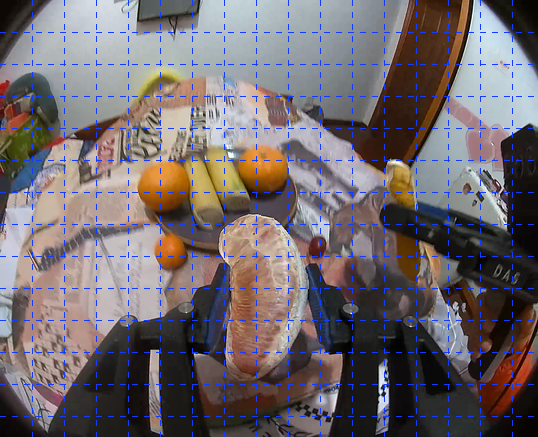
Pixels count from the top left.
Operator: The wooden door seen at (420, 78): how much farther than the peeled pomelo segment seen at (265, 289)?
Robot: Looks like 113 cm.
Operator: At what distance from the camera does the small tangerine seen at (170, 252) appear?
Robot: Roughly 18 cm.
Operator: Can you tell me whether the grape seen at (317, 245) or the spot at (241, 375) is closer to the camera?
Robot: The spot at (241, 375) is the nearer one.
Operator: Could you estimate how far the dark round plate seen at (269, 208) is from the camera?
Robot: Estimated at 27 cm.
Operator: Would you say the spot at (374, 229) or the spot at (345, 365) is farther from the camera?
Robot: The spot at (374, 229) is the farther one.
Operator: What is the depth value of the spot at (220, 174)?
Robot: Roughly 26 cm from the viewpoint.
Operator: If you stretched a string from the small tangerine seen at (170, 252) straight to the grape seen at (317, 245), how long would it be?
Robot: Around 15 cm.
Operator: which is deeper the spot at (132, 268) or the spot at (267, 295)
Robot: the spot at (132, 268)
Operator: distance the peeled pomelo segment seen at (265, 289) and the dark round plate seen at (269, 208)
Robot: About 18 cm.
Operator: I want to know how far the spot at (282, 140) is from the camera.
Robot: 39 cm from the camera.
